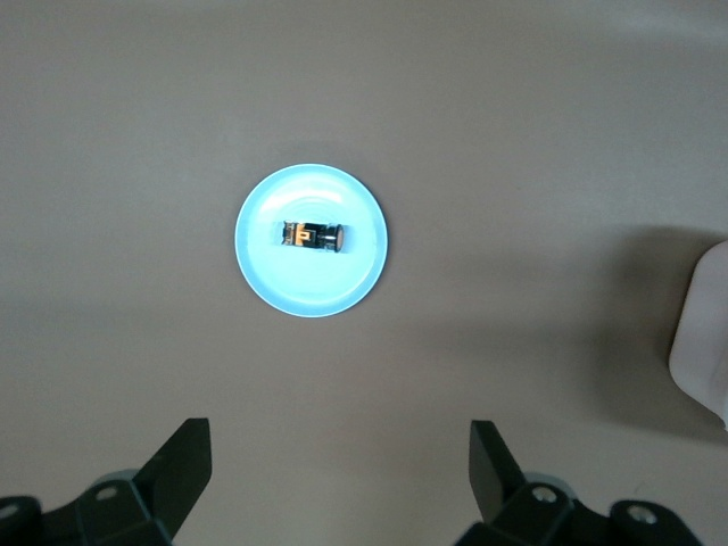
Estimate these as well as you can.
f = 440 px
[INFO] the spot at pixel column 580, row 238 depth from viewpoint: 53.3 centimeters
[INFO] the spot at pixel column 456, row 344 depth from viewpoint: 55.7 centimeters
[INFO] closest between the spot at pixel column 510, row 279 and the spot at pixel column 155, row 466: the spot at pixel column 155, row 466
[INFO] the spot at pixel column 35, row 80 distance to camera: 54.5 centimeters
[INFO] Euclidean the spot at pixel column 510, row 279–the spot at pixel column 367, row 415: 25.2 centimeters
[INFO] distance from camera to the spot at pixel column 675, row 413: 55.2 centimeters
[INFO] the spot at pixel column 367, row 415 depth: 57.4 centimeters
